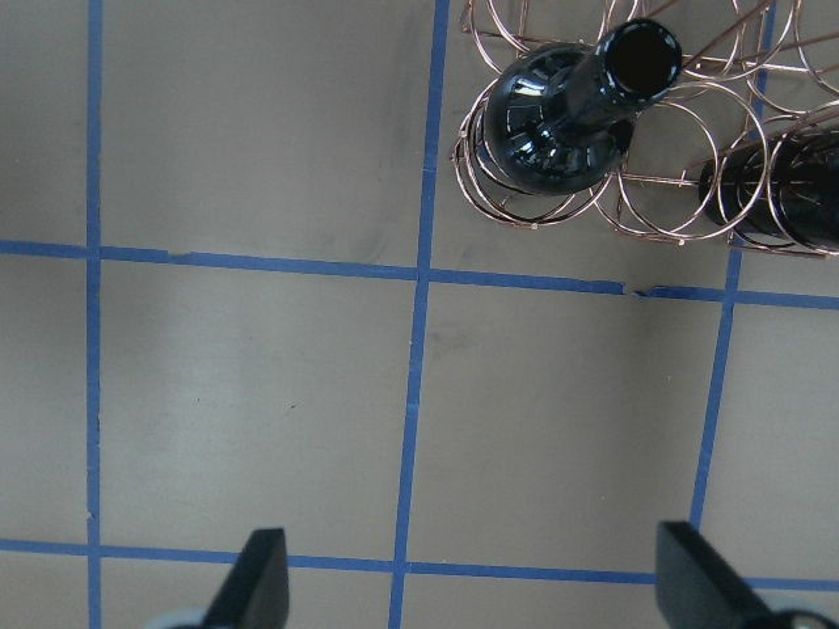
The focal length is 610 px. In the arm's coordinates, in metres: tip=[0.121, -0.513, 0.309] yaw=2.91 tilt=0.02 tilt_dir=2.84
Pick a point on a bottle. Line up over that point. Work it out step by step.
Bottle: pixel (564, 108)
Where the gripper would land: (430, 352)
Gap right in the picture ~ 0.050 m
Gap up in the picture ~ 0.134 m
Picture right, in the arm's axes = (cos(yaw), sin(yaw)) = (cos(2.91), sin(2.91)) = (-0.973, 0.230)
Picture up, in the arm's axes = (-sin(yaw), cos(yaw)) = (-0.230, -0.973)
Move = gap right * picture right + gap up * picture up = 0.050 * (-0.973, 0.230) + 0.134 * (-0.230, -0.973) = (-0.079, -0.119) m
Goal = tip + move = (0.121, -0.513) + (-0.079, -0.119) = (0.042, -0.632) m
Distance to move = sqrt((-0.079)**2 + (-0.119)**2) = 0.143 m
Lined up before moving (within 0.02 m)? 0.143 >= 0.02, so no
